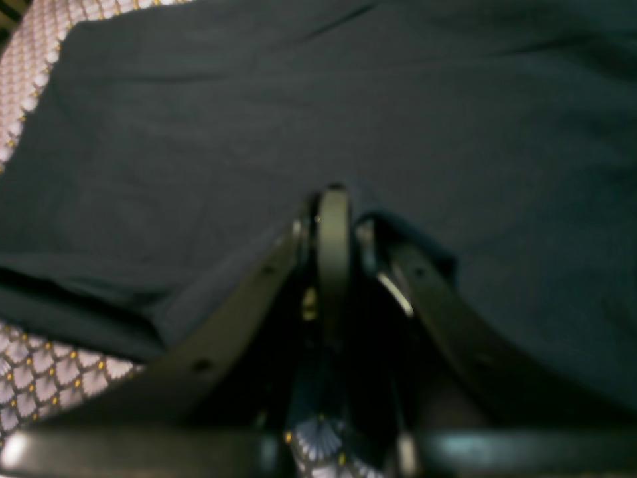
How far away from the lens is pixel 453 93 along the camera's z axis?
253 mm

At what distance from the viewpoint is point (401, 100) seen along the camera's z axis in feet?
0.88

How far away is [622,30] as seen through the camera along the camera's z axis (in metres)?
0.21

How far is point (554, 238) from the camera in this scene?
201 millimetres

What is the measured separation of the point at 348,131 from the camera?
28.2 cm

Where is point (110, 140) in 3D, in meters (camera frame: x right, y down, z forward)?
(-0.225, -0.108, 0.414)

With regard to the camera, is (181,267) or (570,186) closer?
(570,186)

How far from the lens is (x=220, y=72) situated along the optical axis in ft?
1.21

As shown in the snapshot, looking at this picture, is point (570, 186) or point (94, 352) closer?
point (570, 186)

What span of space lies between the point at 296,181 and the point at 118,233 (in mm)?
195

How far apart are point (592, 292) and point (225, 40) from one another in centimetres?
38.9

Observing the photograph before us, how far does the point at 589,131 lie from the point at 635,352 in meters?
0.13

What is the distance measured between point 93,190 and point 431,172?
352mm

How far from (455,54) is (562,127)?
95mm

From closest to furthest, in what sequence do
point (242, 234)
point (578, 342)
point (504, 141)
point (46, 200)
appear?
point (578, 342)
point (504, 141)
point (242, 234)
point (46, 200)

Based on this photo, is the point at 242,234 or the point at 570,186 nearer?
the point at 570,186

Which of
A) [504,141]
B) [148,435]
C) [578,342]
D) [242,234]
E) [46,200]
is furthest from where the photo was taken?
[46,200]

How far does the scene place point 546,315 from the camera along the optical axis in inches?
7.69

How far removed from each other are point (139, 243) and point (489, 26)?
0.34m

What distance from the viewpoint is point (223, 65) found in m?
0.37

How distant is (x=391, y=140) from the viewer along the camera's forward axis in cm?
26.3

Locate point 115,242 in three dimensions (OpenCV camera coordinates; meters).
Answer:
(-0.194, 0.004, 0.365)

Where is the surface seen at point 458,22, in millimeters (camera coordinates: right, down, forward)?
(107, -164, 267)
